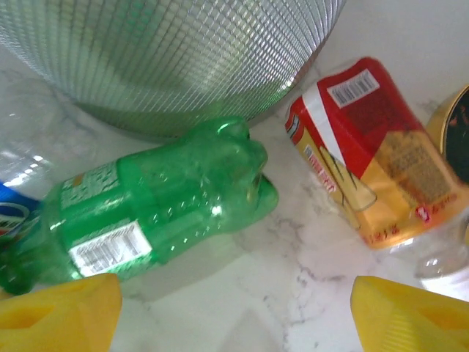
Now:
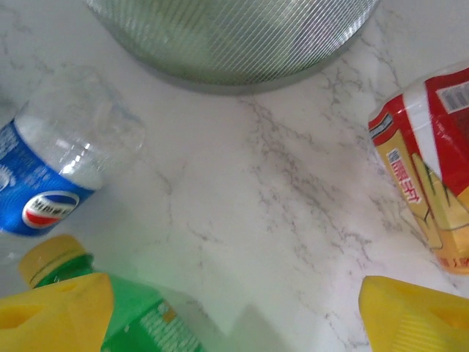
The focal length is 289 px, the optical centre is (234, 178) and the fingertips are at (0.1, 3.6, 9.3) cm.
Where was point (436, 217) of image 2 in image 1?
[349, 201]
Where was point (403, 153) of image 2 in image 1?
[313, 148]
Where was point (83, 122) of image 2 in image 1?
[29, 132]
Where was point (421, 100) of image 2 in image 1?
[316, 99]
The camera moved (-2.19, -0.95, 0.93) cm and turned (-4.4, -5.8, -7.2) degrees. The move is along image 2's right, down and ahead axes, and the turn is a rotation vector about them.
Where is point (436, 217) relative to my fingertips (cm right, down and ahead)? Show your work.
Same point in image 1: (349, 201)
Lens distortion: small
Without the rotation = (349, 201) rotated by (4.4, 5.8, 7.2) degrees = (381, 196)
Disparity in x = 381 - 436 = -55 px
Pixels from centre = 381 - 234 = 147 px
Depth = (focal length * move right - pixels from centre * move ahead) / disparity = (289 * (-2.19) - 147 * 0.93) / (-55) = (-632.91 - 136.71) / (-55) = -769.62 / (-55) = 14.0 cm
Right of the camera = (x - centre x) * depth / focal length = (436 - 234) * 14.0 / 289 = 9.8 cm
Down from the camera = (y - centre y) * depth / focal length = (217 - 178) * 14.0 / 289 = 1.9 cm
Offset = (right, down, depth) - fingertips = (9.8, 1.9, 14.0) - (0.1, 3.6, 9.3) = (9.7, -1.7, 4.7) cm
If I closed now, would that point be between the fingertips? no
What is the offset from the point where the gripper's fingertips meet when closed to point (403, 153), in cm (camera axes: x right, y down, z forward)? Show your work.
Same point in image 1: (313, 148)
Lens distortion: small
Without the rotation = (313, 148) rotated by (4.4, 5.8, 7.2) degrees = (351, 136)
Disparity in x = 351 - 403 = -52 px
Pixels from centre = 351 - 234 = 117 px
Depth = (focal length * move right - pixels from centre * move ahead) / disparity = (289 * (-2.19) - 117 * 0.93) / (-52) = (-632.91 - 108.81) / (-52) = -741.72 / (-52) = 14.3 cm
Right of the camera = (x - centre x) * depth / focal length = (403 - 234) * 14.3 / 289 = 8.4 cm
Down from the camera = (y - centre y) * depth / focal length = (153 - 178) * 14.3 / 289 = -1.2 cm
Offset = (right, down, depth) - fingertips = (8.4, -1.2, 14.3) - (0.1, 3.6, 9.3) = (8.3, -4.8, 5.0) cm
If I closed now, would that point be between the fingertips? no
